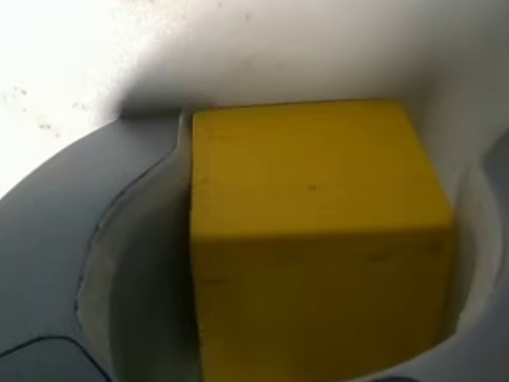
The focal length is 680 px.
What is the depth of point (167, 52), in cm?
12.7
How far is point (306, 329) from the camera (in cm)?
10.8
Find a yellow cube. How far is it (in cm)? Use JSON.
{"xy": [318, 243], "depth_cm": 10.0}
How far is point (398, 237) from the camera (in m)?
0.10
